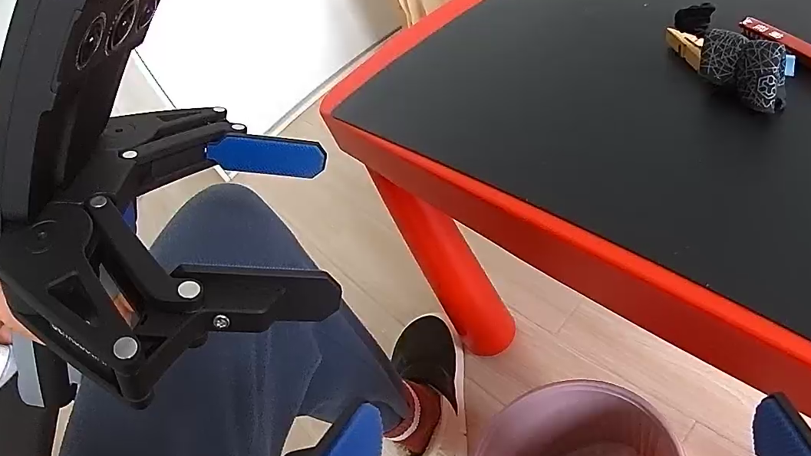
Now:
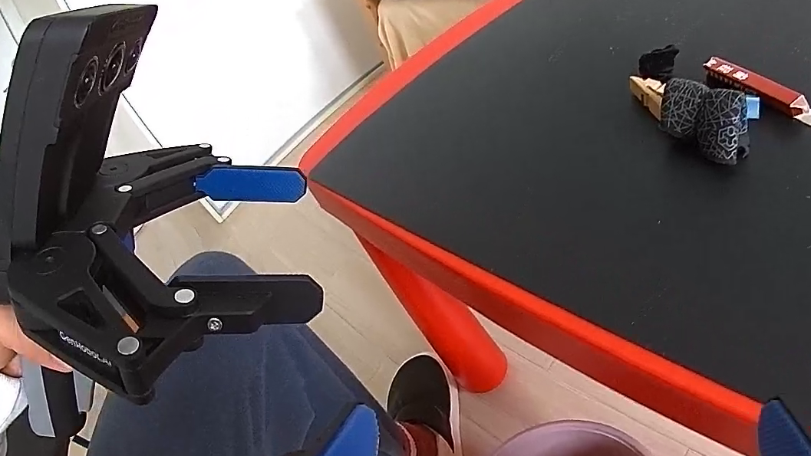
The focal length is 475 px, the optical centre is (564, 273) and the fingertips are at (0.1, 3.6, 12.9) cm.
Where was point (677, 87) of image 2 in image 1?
[717, 36]
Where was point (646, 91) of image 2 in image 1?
[684, 42]
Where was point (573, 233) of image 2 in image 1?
[611, 169]
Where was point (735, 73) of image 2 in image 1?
[771, 32]
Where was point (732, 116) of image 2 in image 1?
[772, 66]
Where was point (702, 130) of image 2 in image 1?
[742, 78]
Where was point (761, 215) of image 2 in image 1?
[799, 164]
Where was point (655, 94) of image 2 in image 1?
[693, 46]
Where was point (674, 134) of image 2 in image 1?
[713, 81]
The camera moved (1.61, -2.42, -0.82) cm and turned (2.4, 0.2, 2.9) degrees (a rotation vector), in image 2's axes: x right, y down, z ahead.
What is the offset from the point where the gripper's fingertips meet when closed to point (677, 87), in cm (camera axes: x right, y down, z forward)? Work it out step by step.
Match in image 1: (717, 36)
Lens distortion: too large to triangulate
Estimated depth ~ 26.0 cm
Right of the camera ~ 6.7 cm
Down from the camera ~ -11.0 cm
From the fingertips = (right, down, depth) - fingertips = (6.7, -11.0, 26.0) - (0.1, 3.6, 12.9) = (6.6, -14.6, 13.1) cm
Would closing now pinch that exact spot? no
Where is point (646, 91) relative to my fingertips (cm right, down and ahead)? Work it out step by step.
Match in image 1: (684, 42)
Lens distortion: too large to triangulate
Estimated depth ~ 30.0 cm
Right of the camera ~ 5.5 cm
Down from the camera ~ -12.3 cm
From the fingertips = (right, down, depth) - fingertips = (5.5, -12.3, 30.0) - (0.1, 3.6, 12.9) = (5.4, -15.9, 17.1) cm
Would closing now pinch that exact spot? no
